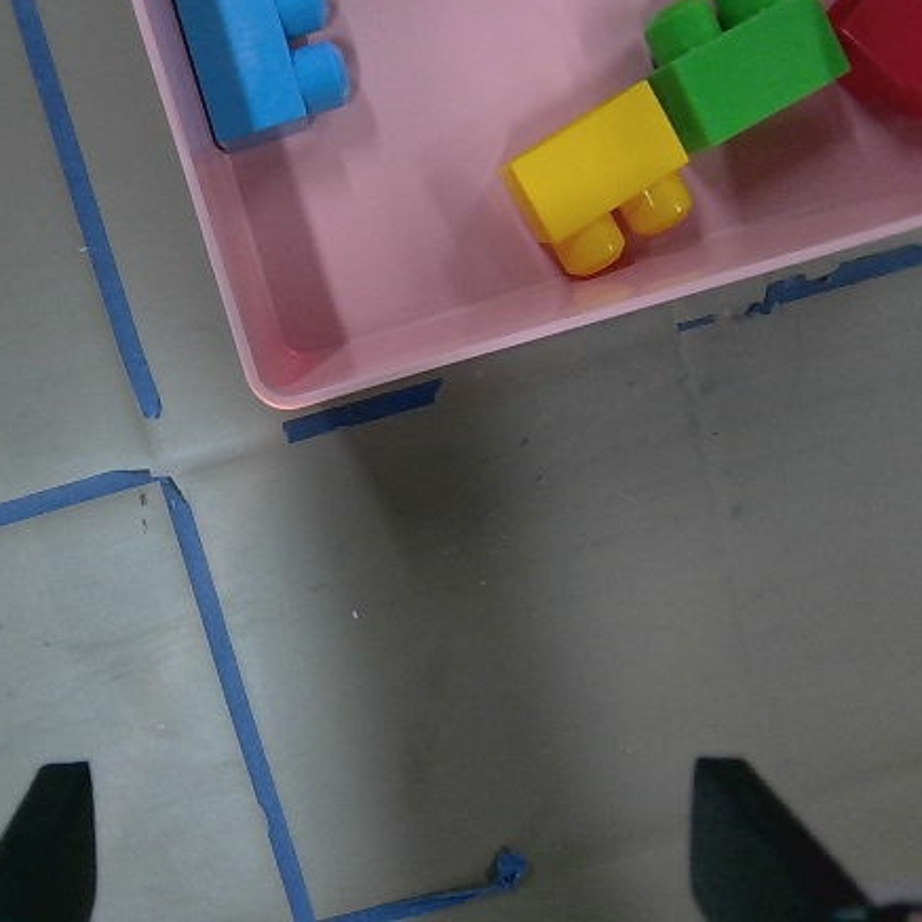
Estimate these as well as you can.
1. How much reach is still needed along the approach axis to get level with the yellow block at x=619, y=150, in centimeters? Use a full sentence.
Looking down the gripper's axis, the fingertips are behind the yellow block at x=619, y=150 by 25 cm.
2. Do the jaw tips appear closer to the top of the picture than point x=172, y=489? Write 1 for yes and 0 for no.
0.
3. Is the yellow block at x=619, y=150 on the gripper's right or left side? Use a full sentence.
Aligning the TCP with the yellow block at x=619, y=150 requires a shift to the right.
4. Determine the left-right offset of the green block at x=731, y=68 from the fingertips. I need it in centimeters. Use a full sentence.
Relative to the jaws, the side-to-side position of the green block at x=731, y=68 is 15 cm to the right.
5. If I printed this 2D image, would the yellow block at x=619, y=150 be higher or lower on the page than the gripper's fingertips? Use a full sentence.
In the 2D image, the yellow block at x=619, y=150 appears higher than the gripper's fingertips.
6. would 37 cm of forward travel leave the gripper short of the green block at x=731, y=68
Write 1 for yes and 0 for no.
0
